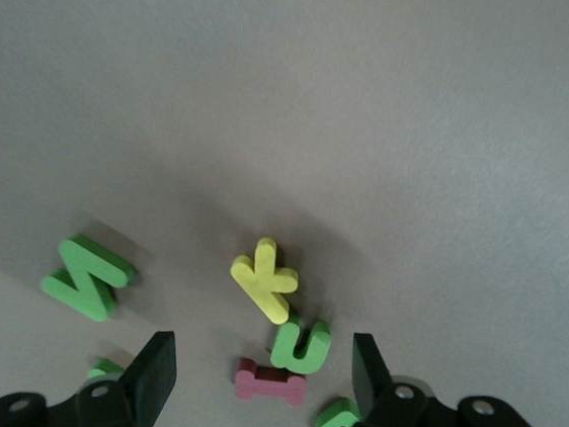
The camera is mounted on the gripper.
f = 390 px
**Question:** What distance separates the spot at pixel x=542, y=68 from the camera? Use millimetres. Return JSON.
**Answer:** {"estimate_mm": 141}

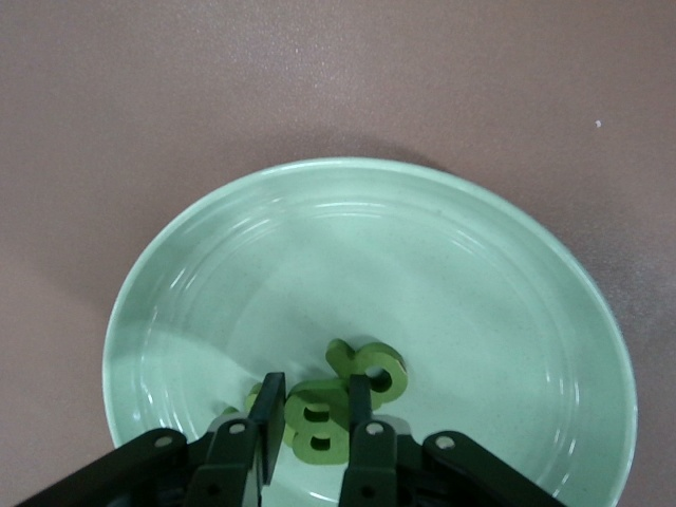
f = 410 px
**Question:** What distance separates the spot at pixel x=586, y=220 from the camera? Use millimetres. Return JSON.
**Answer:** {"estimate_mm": 150}

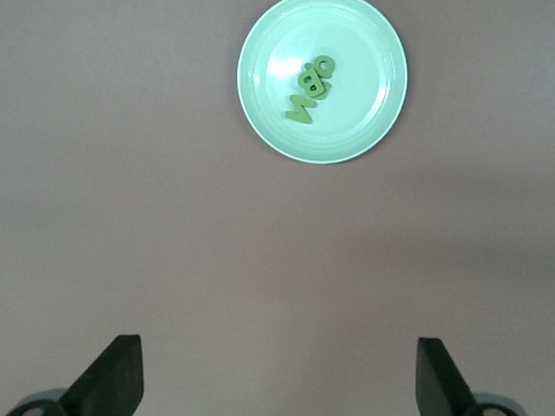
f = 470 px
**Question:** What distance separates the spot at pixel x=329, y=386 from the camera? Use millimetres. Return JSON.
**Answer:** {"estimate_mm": 648}

